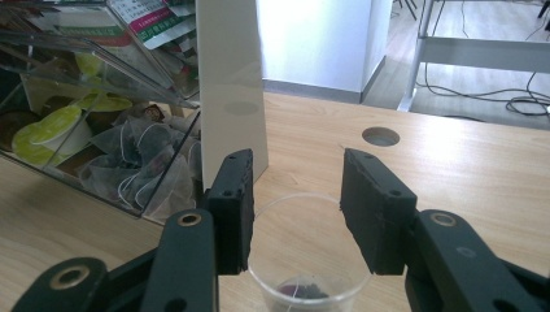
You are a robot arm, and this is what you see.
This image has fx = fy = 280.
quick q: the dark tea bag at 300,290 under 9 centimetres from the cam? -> Nope
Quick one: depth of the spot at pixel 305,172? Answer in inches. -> I'd estimate 13.4 inches.
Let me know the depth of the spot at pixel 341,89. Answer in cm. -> The depth is 180.4 centimetres.
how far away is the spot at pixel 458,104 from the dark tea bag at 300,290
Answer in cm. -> 185.8 centimetres
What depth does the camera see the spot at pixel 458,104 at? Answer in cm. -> 167.0 centimetres from the camera.
